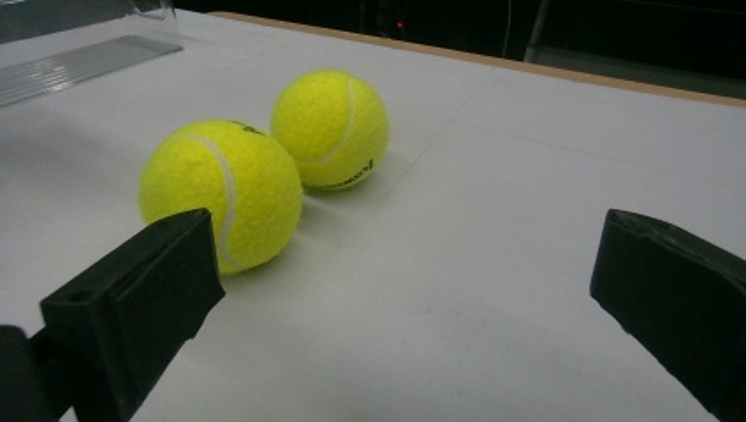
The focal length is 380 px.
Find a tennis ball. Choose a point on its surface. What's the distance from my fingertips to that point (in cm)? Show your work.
Where the fingertips would meet: at (402, 240), depth ~ 11.2 cm
Tennis ball: at (219, 169), depth ~ 14.2 cm
Forward = object depth - fingertip depth = 14.2 - 11.2 = 3.0 cm
Right of the fingertips ~ -6.6 cm
Down from the fingertips ~ -2.4 cm
Distance = sqrt(forward**2 + right**2 + down**2) = sqrt(3.0**2 + (-6.6)**2 + (-2.4)**2) = 7.6 cm
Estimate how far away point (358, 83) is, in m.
0.199
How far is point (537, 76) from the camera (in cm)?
38.2
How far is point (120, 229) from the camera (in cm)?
19.8
